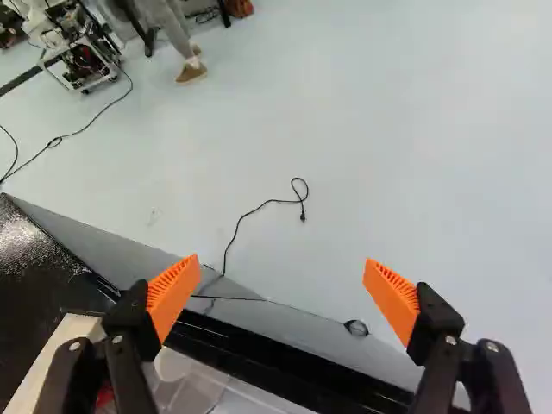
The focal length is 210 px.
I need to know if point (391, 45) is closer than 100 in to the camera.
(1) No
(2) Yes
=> 2
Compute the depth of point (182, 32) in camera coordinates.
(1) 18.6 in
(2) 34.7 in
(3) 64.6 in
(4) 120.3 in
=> 3
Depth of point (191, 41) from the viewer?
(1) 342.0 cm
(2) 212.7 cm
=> 2
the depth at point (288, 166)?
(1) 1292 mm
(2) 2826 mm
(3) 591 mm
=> 1
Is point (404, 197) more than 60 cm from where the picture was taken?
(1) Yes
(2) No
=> 1
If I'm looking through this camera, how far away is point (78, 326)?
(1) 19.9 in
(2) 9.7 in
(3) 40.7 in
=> 2
